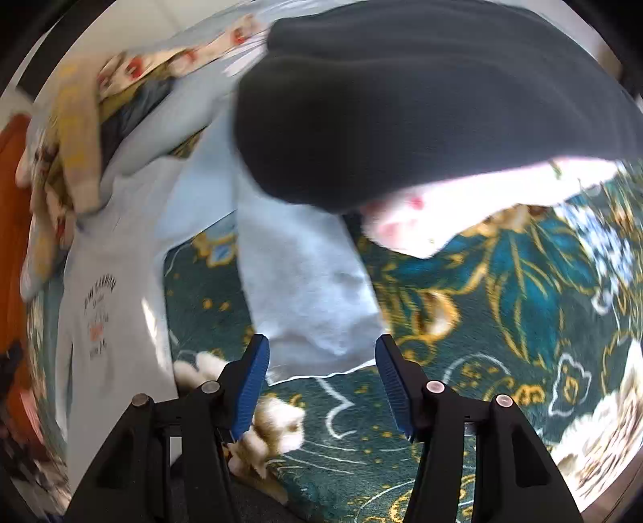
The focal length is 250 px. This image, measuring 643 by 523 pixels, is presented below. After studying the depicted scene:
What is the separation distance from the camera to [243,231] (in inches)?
7.49

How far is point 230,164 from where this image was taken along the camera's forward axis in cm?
21.6

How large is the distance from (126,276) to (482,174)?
1.101 feet

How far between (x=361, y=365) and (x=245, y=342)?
8.4 centimetres

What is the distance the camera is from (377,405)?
0.462ft

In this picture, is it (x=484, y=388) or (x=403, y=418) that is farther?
(x=484, y=388)

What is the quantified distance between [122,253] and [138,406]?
266 millimetres

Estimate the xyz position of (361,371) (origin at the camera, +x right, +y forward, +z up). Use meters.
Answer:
(0.026, 0.148, -0.061)

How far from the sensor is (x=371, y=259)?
0.163 meters

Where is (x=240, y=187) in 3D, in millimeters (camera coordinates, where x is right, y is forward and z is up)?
(-72, 204, 78)

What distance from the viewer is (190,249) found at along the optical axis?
0.678 ft

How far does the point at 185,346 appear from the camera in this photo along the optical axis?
18.5 centimetres

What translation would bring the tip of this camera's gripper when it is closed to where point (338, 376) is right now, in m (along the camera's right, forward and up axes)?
(0.011, 0.021, -0.029)

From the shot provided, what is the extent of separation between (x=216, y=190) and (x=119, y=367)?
233 millimetres

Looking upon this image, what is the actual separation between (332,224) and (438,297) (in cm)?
8.8

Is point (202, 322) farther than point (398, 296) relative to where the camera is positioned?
Yes

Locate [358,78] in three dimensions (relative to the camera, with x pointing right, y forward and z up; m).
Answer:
(0.016, 0.077, 0.081)

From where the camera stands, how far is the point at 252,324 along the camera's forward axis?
17.2 centimetres

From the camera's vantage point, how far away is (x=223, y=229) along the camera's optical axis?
0.657ft

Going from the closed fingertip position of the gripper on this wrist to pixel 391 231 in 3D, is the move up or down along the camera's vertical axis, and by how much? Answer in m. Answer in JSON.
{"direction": "up", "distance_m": 0.061}

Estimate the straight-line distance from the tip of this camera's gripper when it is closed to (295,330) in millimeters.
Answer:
37

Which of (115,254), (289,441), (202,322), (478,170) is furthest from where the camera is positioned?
(115,254)

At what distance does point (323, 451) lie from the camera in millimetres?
142

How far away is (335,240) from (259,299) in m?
0.069

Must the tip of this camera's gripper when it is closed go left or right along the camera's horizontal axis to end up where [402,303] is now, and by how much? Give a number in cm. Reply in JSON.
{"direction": "right", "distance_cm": 5.2}

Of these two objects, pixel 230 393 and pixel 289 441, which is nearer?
pixel 230 393

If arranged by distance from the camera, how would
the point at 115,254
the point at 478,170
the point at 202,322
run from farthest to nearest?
1. the point at 115,254
2. the point at 202,322
3. the point at 478,170
